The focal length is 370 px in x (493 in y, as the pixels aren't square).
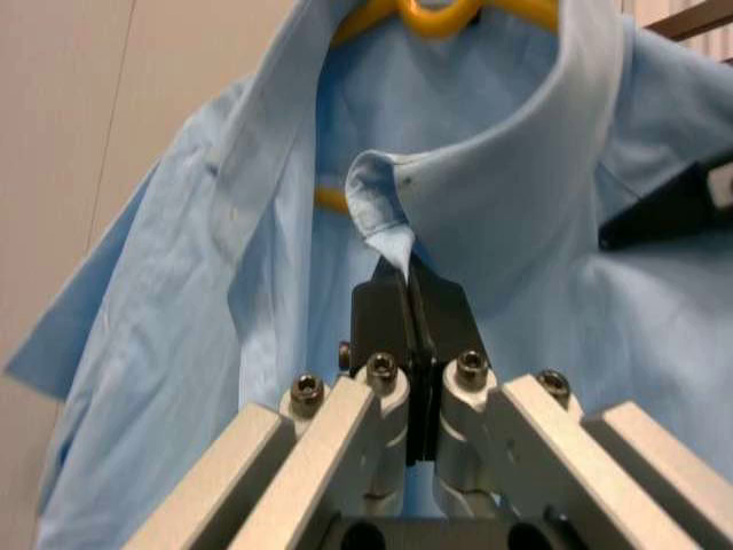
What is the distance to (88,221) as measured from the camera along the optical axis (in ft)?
1.16

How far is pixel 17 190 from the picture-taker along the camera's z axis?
0.32 meters

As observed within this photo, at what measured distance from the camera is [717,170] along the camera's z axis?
0.14 metres

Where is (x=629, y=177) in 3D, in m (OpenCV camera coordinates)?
(0.113, -0.032, 0.156)

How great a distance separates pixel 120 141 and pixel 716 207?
0.44m

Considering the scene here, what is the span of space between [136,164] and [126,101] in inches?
1.81

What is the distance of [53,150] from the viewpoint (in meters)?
0.33

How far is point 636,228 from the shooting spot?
0.494ft

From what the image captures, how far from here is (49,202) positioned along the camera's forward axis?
335 mm

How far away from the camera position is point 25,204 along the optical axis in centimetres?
32.7

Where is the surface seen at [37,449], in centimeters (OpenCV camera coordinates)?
(-30.6, 12.2, 34.6)

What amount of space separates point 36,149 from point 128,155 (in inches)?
2.76

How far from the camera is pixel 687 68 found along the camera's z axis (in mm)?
149

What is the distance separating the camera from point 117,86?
0.36 m

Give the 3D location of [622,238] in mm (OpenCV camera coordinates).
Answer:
(108, -12, 154)

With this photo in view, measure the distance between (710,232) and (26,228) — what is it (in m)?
0.47
